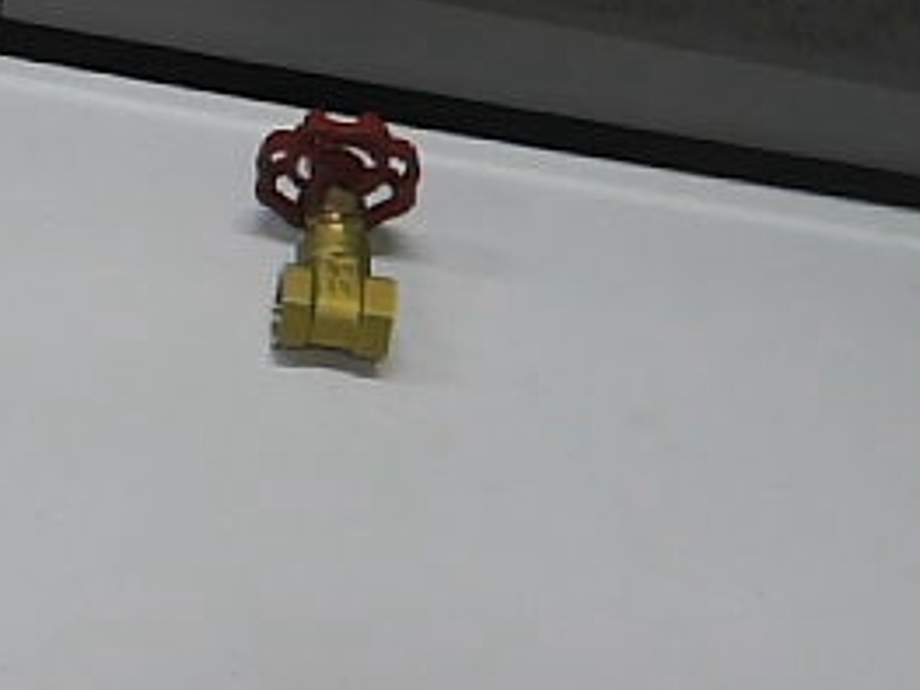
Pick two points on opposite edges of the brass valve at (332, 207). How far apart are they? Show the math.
Real size ~ 7.3 cm
Endpoints: (311, 350), (346, 118)
Apparent size = sqrt((346 - 311)**2 + (350 - 118)**2) = 235 px
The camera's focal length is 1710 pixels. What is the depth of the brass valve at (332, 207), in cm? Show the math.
Distance from the camera = focal length * real size / apparent size = 1710 * 7.3 / 235 = 53.1 cm
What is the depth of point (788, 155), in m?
0.61
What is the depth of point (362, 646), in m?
0.44
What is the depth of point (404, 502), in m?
0.48
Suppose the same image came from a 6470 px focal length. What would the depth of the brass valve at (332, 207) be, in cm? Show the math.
Distance from the camera = focal length * real size / apparent size = 6470 * 7.3 / 235 = 201.0 cm
